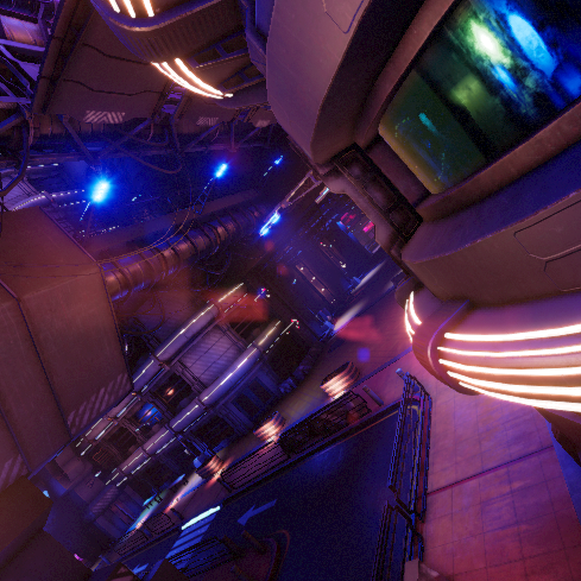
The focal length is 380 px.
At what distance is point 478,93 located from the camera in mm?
3026

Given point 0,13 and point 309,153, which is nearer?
point 309,153

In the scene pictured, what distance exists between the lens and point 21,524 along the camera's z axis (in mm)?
10134

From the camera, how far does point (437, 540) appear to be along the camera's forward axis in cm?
762

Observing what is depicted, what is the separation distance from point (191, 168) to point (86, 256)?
21.3m

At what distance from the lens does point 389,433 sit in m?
13.1

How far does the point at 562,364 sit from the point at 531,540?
602 cm

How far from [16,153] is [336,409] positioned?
13.9 meters

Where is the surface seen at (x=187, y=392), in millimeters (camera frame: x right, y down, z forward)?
(-8239, 8320, 30271)

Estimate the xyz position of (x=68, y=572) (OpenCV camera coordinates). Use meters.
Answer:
(-6.25, 7.97, 10.36)

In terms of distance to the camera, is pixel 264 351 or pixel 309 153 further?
pixel 264 351

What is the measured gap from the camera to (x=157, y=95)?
457 inches

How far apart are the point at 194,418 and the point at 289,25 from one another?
3012cm

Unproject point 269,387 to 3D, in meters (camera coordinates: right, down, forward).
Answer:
(-1.65, 7.85, 29.73)

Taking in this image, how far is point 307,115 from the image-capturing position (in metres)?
3.69

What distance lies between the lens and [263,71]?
406 centimetres

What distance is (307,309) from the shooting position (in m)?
38.3

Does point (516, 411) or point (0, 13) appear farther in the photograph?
point (0, 13)

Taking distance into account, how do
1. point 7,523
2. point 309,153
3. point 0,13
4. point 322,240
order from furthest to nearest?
point 322,240, point 0,13, point 7,523, point 309,153

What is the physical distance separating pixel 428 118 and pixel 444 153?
0.37m

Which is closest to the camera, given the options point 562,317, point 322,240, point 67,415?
point 562,317

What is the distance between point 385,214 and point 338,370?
16483 millimetres

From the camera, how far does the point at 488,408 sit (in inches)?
388
